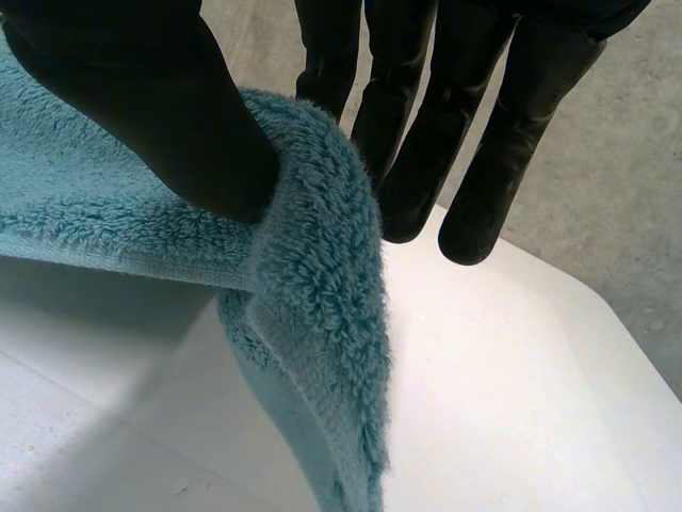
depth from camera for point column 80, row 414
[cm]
14.1 centimetres
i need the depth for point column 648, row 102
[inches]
20.8 inches
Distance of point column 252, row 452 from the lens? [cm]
15.8 centimetres
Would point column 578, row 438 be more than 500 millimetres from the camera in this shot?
nope
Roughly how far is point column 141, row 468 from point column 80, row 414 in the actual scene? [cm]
2.9 centimetres
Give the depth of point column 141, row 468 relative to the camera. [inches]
5.3 inches
